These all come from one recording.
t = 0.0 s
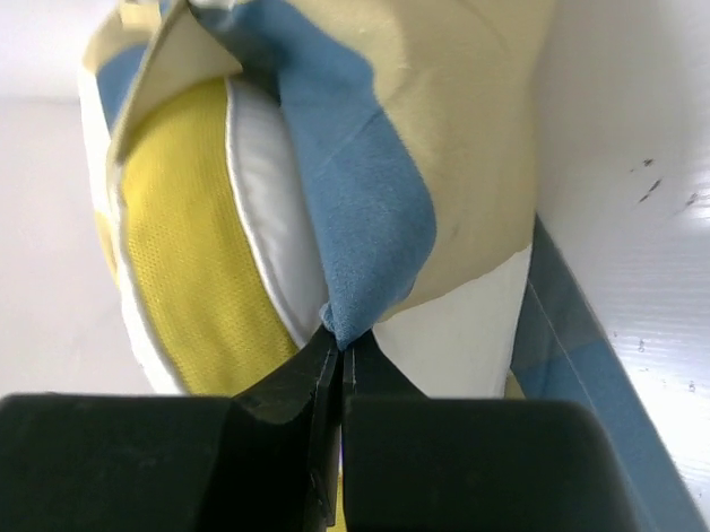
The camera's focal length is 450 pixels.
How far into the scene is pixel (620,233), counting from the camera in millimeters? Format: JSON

{"answer_mm": 186}

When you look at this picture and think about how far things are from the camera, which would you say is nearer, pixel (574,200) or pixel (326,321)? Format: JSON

{"answer": "pixel (326,321)"}

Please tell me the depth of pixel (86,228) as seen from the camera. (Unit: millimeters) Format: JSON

{"answer_mm": 757}

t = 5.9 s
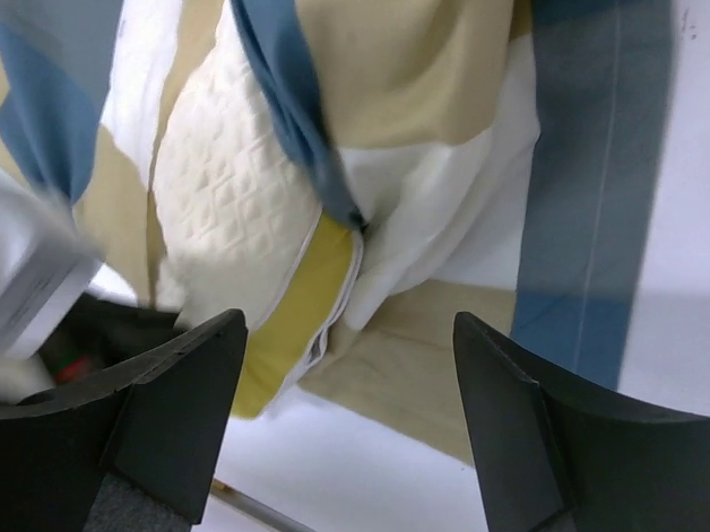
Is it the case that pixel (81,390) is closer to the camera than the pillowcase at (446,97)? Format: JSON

{"answer": true}

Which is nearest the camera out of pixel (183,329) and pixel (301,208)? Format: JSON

{"answer": "pixel (301,208)"}

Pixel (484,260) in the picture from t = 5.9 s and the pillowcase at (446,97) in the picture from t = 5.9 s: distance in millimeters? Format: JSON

{"answer_mm": 105}

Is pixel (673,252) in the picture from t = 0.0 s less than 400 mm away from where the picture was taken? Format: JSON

{"answer": true}

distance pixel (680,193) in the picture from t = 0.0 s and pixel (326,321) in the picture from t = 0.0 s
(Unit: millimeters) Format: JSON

{"answer_mm": 147}

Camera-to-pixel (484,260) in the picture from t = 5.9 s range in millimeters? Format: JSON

{"answer_mm": 250}

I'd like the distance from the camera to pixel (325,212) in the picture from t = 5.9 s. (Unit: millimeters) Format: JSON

{"answer_mm": 220}

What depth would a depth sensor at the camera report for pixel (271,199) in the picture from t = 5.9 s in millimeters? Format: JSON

{"answer_mm": 211}

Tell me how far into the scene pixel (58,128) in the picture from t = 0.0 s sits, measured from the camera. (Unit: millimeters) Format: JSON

{"answer_mm": 739}

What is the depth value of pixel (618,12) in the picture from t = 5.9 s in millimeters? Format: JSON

{"answer_mm": 199}

